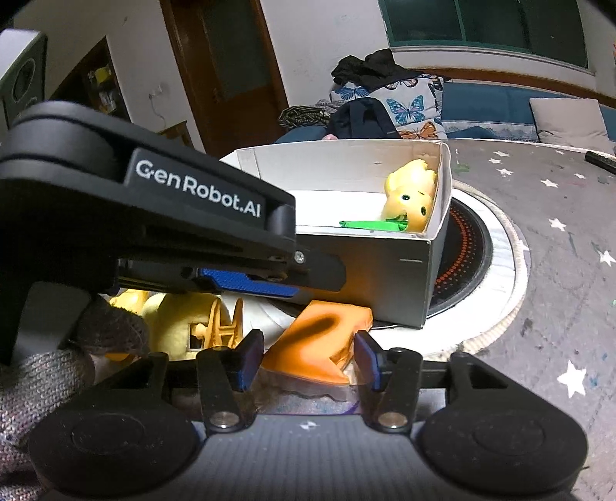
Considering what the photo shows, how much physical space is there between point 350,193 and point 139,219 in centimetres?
31.3

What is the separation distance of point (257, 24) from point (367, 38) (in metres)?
0.793

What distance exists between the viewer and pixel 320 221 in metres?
0.301

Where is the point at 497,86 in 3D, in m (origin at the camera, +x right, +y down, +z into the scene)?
(1.191, -1.133, 1.229)

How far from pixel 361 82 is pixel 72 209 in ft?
5.720

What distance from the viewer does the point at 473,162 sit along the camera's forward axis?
0.361 meters

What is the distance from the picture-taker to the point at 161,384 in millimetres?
66

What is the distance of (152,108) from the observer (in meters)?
2.102

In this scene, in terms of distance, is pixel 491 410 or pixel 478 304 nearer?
pixel 491 410

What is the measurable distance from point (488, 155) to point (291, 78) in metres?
1.821

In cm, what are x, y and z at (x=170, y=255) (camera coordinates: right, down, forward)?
(-3.9, -0.3, 7.5)

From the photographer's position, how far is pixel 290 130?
1.478m

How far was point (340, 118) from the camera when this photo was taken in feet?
3.745

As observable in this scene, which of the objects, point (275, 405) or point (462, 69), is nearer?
point (275, 405)

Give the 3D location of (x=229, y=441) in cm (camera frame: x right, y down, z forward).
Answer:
(-1.6, 3.6, 4.9)

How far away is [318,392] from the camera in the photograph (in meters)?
0.148

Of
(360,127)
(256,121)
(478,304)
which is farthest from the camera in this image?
(256,121)

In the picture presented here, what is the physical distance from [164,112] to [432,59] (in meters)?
2.345

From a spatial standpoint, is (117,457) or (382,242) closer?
(117,457)

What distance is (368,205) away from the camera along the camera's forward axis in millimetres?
309

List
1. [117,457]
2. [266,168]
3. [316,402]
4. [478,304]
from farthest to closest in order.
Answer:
[266,168] > [478,304] > [316,402] > [117,457]

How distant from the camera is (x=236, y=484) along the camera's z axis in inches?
1.48

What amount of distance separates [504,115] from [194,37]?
2445mm
